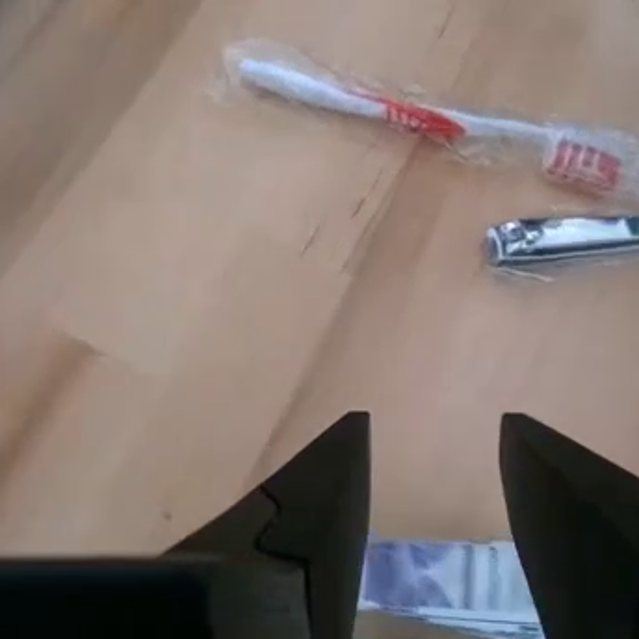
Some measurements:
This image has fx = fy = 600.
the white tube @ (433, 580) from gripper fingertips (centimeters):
9
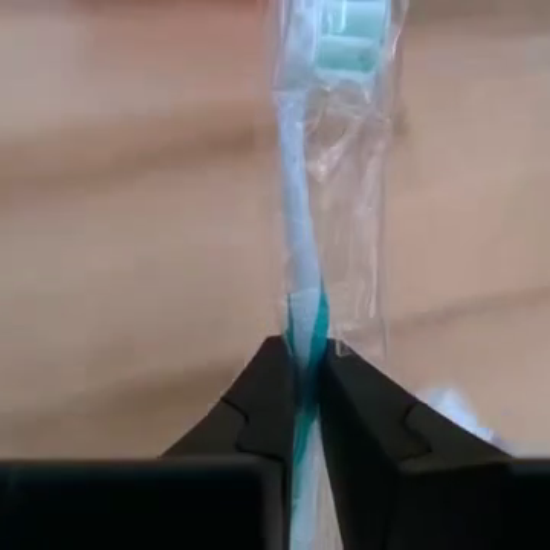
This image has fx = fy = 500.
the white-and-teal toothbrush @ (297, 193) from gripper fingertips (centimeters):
9
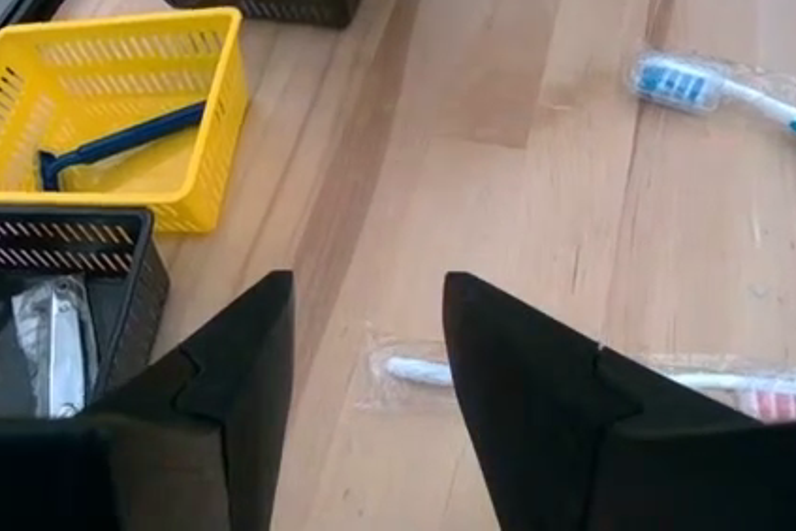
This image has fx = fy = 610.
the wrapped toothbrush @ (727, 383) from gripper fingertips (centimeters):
18
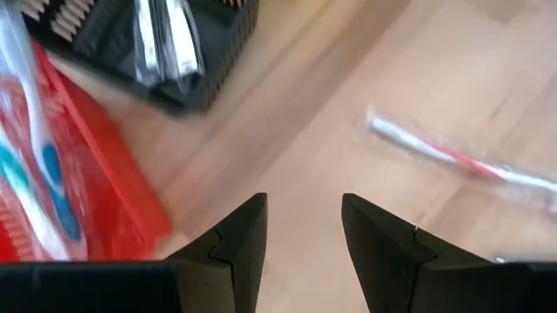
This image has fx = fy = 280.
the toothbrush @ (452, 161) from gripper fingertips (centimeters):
14
